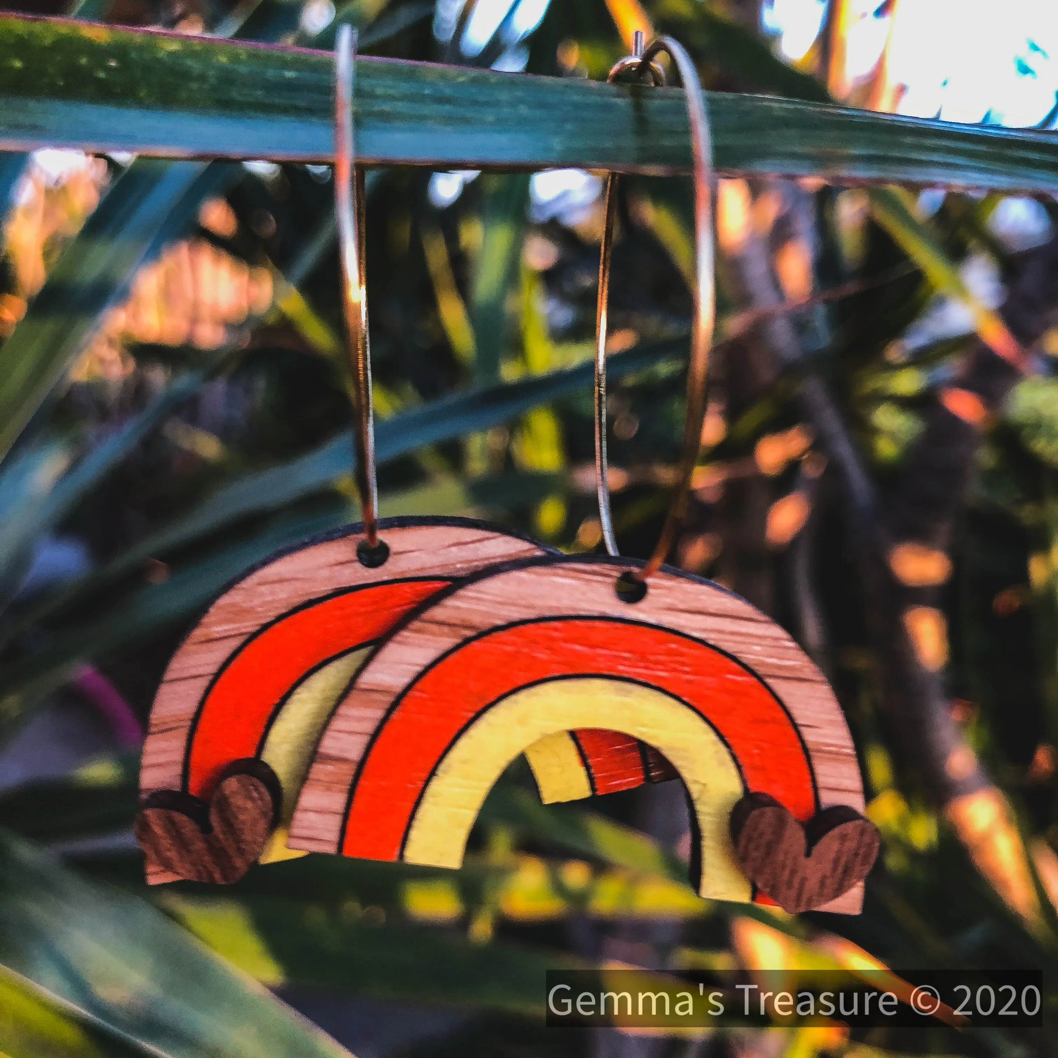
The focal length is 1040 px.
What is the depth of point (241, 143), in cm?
5.0
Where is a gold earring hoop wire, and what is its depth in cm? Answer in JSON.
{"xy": [700, 303], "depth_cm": 5.3}
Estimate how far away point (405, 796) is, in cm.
6.3
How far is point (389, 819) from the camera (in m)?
0.06
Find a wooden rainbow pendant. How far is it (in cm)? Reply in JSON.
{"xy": [605, 684], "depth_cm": 6.2}
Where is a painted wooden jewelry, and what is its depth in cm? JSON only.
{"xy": [313, 641], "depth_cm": 6.2}
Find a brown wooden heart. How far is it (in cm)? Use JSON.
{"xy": [802, 851], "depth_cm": 6.3}
